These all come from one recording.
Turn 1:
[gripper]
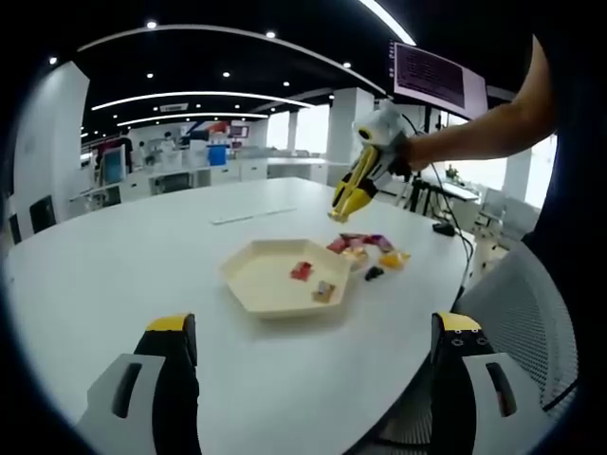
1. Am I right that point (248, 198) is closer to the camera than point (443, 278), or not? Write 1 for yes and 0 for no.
0
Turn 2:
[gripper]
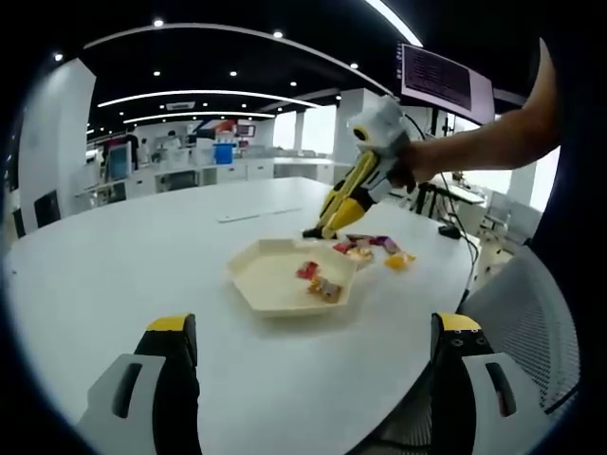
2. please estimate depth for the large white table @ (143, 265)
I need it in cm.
It's about 30.6 cm away.
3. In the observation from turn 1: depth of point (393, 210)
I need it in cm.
Close to 83.0 cm.
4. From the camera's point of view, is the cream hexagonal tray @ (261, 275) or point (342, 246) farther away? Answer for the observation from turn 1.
Point (342, 246) lies farther out.
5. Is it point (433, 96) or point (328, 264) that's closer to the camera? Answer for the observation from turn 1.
Pretty sure it's point (328, 264).
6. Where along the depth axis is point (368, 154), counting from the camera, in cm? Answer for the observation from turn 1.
It's roughly 32.8 cm from the lens.
